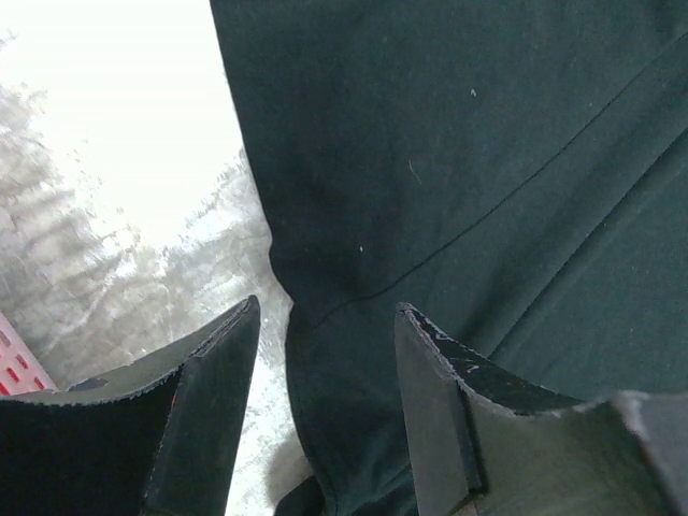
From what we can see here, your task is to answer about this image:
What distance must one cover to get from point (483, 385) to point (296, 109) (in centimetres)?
14.1

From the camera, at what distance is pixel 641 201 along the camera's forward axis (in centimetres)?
22.4

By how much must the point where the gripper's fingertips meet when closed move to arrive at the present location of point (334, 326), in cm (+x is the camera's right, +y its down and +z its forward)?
(0.2, 1.4, 5.4)

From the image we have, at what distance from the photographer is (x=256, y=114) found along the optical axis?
0.17 m

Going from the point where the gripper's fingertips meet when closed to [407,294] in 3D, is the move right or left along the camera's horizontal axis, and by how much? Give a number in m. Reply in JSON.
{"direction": "right", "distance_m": 0.038}

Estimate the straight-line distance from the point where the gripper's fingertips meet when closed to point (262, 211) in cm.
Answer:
6.0

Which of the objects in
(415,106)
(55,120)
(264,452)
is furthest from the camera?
(264,452)

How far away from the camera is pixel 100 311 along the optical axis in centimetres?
17.8

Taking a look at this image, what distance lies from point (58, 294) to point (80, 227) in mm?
30

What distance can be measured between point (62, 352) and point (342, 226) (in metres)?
0.13

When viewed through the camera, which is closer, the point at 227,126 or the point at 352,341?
the point at 227,126

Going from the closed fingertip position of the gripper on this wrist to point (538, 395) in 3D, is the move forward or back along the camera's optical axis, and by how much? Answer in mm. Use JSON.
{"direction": "back", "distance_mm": 78}

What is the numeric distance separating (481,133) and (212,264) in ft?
0.45

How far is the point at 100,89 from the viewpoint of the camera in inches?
6.30

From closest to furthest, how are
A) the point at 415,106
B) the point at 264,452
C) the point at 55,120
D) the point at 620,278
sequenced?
the point at 55,120, the point at 415,106, the point at 264,452, the point at 620,278

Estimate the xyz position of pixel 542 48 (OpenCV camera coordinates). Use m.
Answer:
(0.094, -0.100, 0.196)

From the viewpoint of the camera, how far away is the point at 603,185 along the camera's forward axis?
0.707 ft

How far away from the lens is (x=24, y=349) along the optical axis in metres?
0.16

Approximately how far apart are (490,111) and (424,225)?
0.06 m

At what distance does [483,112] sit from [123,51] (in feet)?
0.51

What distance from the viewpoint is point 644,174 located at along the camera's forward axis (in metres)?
0.22

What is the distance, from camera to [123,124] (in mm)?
164

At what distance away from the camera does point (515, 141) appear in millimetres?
203

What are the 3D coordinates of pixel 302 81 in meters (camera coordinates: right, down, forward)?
(-0.017, -0.076, 0.176)

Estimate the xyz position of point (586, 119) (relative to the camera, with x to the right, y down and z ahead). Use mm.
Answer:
(122, -70, 208)

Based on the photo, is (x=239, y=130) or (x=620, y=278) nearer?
(x=239, y=130)

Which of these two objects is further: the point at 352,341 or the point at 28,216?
the point at 352,341
